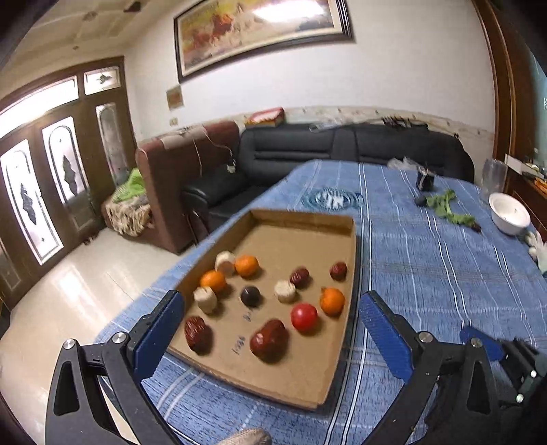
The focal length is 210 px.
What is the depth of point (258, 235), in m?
0.391
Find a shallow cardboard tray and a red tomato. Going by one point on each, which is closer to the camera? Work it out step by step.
Shallow cardboard tray: at (285, 241), depth ≈ 36.7 cm
Red tomato: at (304, 316), depth ≈ 20.9 cm
Depths: 20.9 < 36.7
Answer: red tomato
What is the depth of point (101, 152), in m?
2.146
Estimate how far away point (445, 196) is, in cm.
43.2
